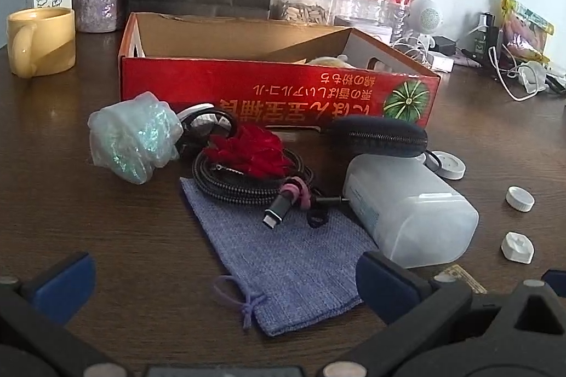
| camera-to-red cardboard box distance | 14 inches |
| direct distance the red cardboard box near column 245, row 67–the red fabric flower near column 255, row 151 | 4 inches |
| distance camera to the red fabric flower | 11 inches |
